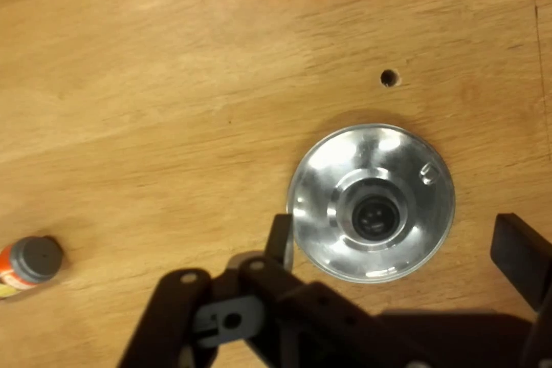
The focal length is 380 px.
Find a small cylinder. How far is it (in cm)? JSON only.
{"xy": [30, 258], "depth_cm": 21.4}
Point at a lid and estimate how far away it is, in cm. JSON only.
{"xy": [371, 199], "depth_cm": 19.7}
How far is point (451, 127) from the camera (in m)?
0.21
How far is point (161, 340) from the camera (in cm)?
8.3
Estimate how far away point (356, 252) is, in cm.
21.3
